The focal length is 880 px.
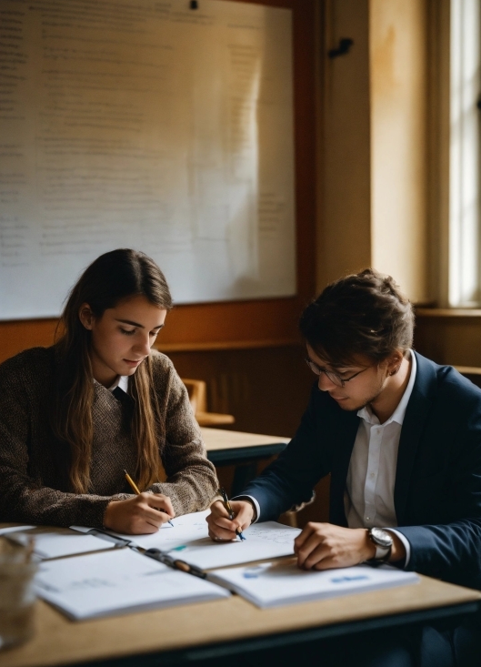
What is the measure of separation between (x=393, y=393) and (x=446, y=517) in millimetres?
272

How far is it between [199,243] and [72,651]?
322 centimetres

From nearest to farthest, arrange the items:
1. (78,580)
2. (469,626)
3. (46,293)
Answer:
1. (78,580)
2. (469,626)
3. (46,293)

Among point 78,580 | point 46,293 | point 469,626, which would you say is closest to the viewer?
point 78,580

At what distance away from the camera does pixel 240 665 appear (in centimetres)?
210

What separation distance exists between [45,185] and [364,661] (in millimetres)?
2850

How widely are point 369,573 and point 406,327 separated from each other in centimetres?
55

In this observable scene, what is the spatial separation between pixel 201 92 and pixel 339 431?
8.80 feet

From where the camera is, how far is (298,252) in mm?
4491

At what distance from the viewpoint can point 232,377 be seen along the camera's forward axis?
4337mm

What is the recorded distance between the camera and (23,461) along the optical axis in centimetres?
198

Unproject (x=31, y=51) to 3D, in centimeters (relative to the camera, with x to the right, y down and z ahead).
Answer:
(-89, -120, 375)

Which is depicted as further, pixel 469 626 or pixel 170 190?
pixel 170 190

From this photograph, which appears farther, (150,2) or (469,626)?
(150,2)

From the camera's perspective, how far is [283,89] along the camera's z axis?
4.41m

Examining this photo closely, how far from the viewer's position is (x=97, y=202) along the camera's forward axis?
12.9ft

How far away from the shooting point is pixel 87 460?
6.71 ft

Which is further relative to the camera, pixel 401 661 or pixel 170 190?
pixel 170 190

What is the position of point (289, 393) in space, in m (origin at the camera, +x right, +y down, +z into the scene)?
(0.25, 0.31, 4.46)

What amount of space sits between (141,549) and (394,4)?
320cm

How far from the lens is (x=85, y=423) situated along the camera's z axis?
6.71ft

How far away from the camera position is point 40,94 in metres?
3.78

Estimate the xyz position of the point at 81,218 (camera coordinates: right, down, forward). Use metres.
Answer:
(-0.71, -0.51, 3.89)
